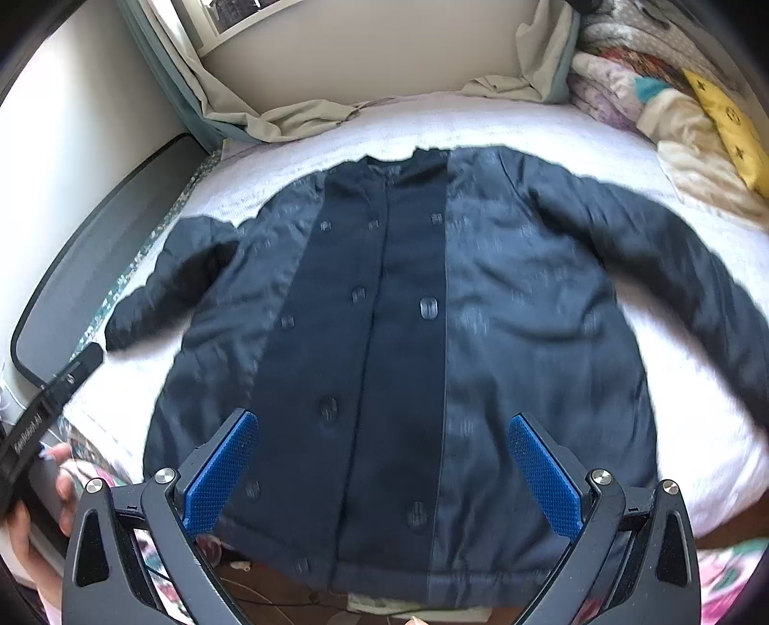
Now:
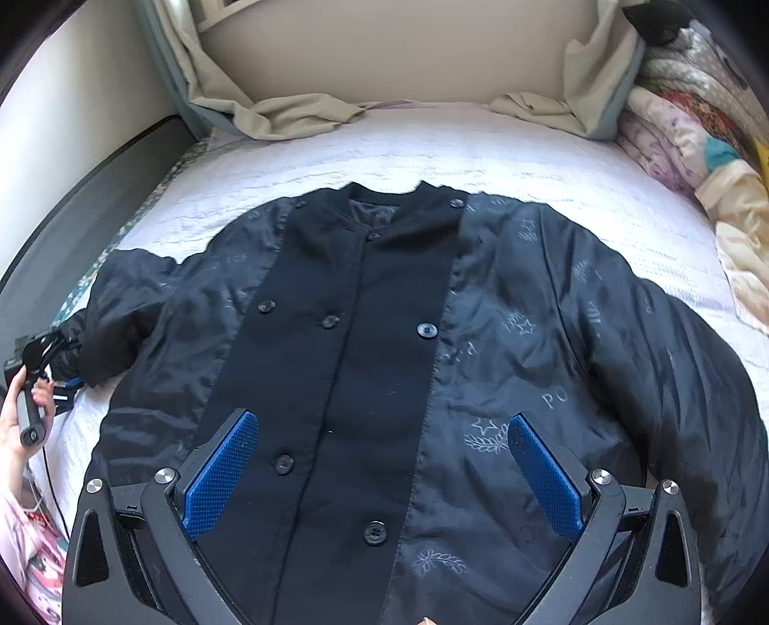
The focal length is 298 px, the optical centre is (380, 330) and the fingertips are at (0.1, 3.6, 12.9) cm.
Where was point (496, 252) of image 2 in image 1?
[473, 174]
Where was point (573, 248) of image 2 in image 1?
[523, 163]
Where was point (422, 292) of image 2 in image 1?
[429, 207]
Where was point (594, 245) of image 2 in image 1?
[538, 161]
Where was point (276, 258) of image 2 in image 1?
[322, 204]
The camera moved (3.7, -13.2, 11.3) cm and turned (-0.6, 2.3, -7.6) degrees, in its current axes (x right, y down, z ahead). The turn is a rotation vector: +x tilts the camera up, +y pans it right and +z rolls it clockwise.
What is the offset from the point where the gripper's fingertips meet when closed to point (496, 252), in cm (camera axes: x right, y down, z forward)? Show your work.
Same point in image 1: (473, 174)
Lens distortion: too large to triangulate
Depth by eye ≈ 25.2 cm
Right of the camera ≈ 10.6 cm
Down from the camera ≈ -7.1 cm
Offset = (right, down, depth) - fingertips = (10.6, -7.1, 25.2) - (0.1, 3.6, 12.9) = (10.5, -10.7, 12.3) cm
Would the fingertips close on that exact spot? no
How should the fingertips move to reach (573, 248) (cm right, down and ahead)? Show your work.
Same point in image 1: (523, 163)
Lens distortion: too large to triangulate
Depth by eye ≈ 22.6 cm
Right of the camera ≈ 17.8 cm
Down from the camera ≈ -7.6 cm
Offset = (right, down, depth) - fingertips = (17.8, -7.6, 22.6) - (0.1, 3.6, 12.9) = (17.7, -11.2, 9.7) cm
Would the fingertips close on that exact spot? no
